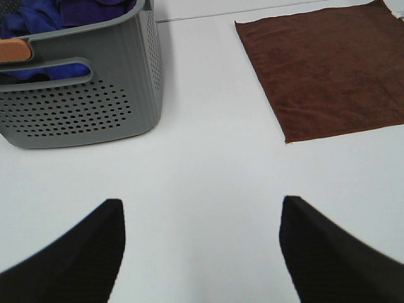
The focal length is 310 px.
forward reach from the jaw tips to the grey perforated basket at pixel (83, 94): 28.0 cm
the grey perforated basket at pixel (83, 94) horizontal side vs hand: Left
